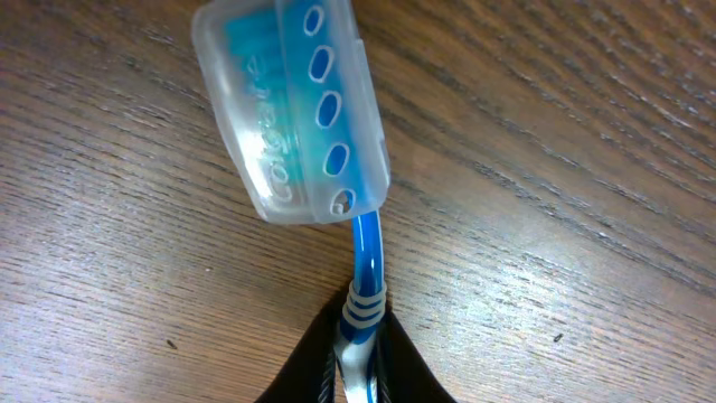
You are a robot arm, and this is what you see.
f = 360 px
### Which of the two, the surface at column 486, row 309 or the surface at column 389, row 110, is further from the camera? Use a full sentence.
Between the surface at column 389, row 110 and the surface at column 486, row 309, the one that lies farther from the camera is the surface at column 486, row 309.

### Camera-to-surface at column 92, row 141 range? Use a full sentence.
Looking through the camera, the surface at column 92, row 141 is about 7.1 cm away.

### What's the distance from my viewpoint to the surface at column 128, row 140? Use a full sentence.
Looking through the camera, the surface at column 128, row 140 is about 7.1 cm away.

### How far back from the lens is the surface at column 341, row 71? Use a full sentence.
The distance between the lens and the surface at column 341, row 71 is 6.0 cm.

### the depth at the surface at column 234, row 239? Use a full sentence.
The camera sees the surface at column 234, row 239 at a depth of 8.3 cm.

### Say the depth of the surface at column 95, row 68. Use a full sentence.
From the viewpoint of this photo, the surface at column 95, row 68 is 6.4 cm away.

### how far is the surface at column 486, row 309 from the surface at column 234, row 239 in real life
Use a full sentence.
The surface at column 234, row 239 and the surface at column 486, row 309 are 6.5 cm apart.

